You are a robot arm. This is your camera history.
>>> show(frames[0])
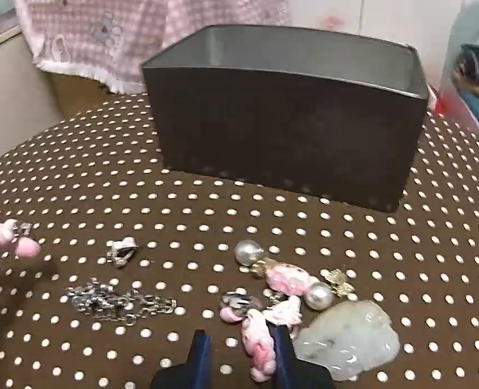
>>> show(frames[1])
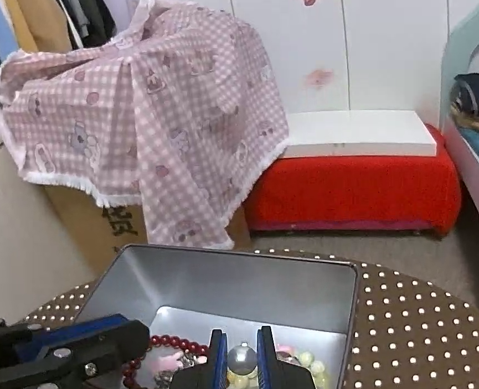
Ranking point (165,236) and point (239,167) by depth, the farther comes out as point (239,167).
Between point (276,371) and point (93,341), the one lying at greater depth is point (93,341).
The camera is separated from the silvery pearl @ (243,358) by 12 centimetres.
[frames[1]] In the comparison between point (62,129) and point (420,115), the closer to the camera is point (62,129).
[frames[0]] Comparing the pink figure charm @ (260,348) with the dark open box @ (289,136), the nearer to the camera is the pink figure charm.
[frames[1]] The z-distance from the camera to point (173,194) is 68 centimetres.
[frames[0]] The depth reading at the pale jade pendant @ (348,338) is 11 centimetres.
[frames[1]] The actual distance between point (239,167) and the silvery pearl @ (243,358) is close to 87 centimetres.
